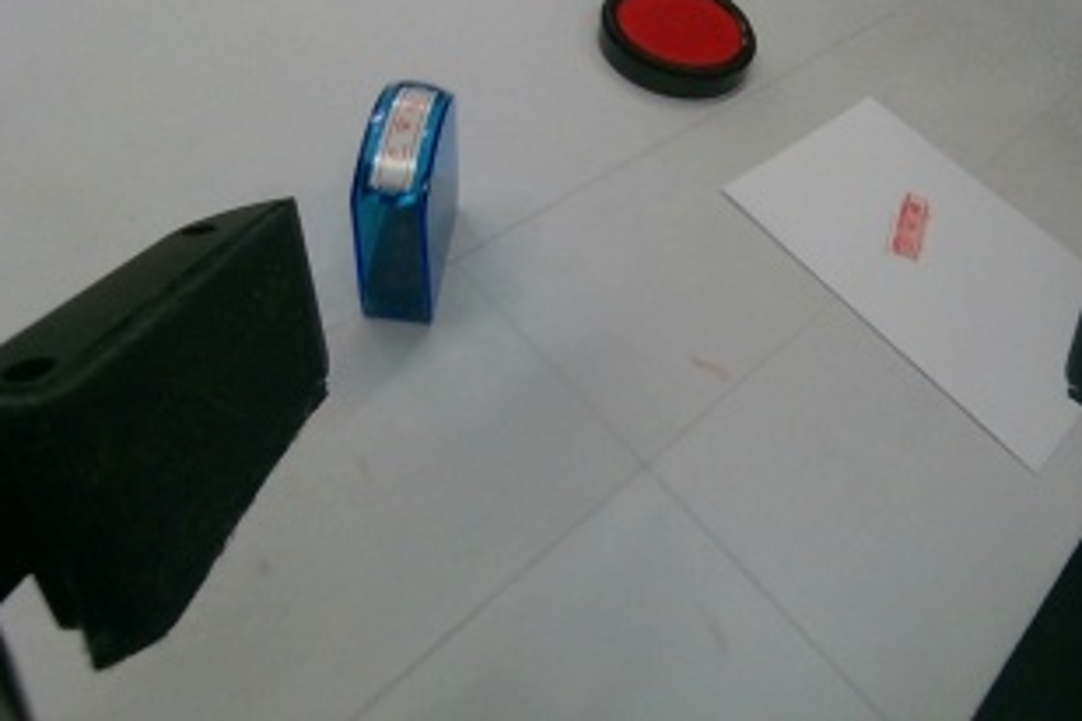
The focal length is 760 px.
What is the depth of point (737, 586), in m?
0.21
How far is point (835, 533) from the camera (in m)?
0.22
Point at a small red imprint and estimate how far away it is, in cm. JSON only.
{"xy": [905, 243], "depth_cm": 29.6}
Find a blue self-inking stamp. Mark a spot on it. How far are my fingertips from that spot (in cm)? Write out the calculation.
Where the fingertips would meet: at (677, 268), depth ≈ 10.8 cm
Blue self-inking stamp: at (404, 187), depth ≈ 19.4 cm
Ahead = object depth - fingertip depth = 19.4 - 10.8 = 8.6 cm
Right of the fingertips ≈ -6.6 cm
Down from the fingertips ≈ -2.5 cm
Straight-line distance = sqrt(ahead^2 + right^2 + down^2) = sqrt(8.6^2 + (-6.6)^2 + (-2.5)^2) = 11.1 cm
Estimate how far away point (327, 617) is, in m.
0.18
